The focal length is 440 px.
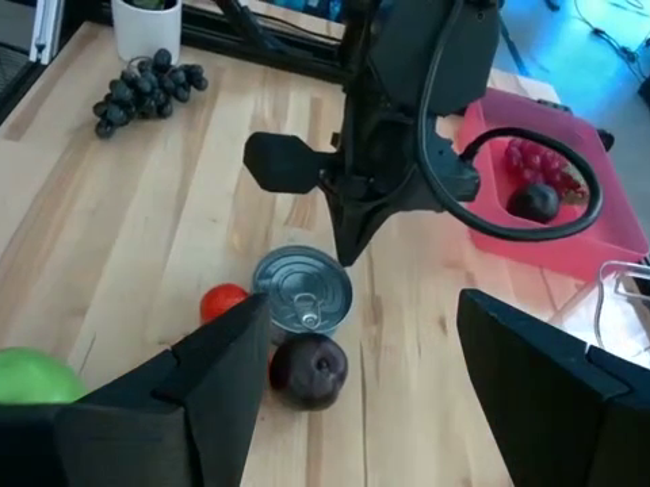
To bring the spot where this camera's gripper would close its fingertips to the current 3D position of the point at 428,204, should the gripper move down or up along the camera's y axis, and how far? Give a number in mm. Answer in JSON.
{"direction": "up", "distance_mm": 43}

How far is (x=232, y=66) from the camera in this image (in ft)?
1.934

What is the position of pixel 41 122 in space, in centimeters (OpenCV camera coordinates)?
(-28.5, -12.2, 44.3)

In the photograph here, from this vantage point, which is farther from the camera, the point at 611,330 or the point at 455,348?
the point at 611,330

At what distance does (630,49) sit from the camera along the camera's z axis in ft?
11.997

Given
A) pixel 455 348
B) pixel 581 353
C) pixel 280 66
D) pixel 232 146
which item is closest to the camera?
pixel 581 353

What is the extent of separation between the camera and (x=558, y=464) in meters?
0.069

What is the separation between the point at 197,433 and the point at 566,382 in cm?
5.5

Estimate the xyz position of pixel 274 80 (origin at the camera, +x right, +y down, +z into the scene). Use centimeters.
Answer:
(-6.8, -22.1, 59.5)

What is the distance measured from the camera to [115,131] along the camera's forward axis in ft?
1.513

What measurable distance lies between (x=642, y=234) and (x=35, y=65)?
27.56 inches

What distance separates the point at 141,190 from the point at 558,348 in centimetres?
41.8

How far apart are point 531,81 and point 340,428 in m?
0.759

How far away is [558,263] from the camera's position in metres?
0.492

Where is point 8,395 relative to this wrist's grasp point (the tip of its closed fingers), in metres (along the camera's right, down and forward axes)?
(-0.179, 0.063, 0.125)

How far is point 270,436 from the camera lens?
1.051 ft

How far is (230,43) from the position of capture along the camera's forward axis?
23.27 inches

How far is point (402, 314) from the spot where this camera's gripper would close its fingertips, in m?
0.316

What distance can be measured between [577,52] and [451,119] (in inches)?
139.06

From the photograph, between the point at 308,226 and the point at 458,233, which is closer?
the point at 308,226

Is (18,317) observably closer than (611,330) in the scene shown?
Yes

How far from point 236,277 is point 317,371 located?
0.126 metres

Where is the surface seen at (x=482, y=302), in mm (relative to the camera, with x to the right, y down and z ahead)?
(34, 13, 95)

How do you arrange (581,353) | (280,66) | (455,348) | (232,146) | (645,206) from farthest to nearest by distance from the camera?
(645,206) → (280,66) → (232,146) → (455,348) → (581,353)

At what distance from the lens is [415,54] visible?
21.5 cm

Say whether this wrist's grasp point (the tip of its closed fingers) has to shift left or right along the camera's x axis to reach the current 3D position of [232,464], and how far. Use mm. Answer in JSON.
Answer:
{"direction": "left", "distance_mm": 29}

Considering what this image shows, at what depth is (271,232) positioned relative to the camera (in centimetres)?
43.5
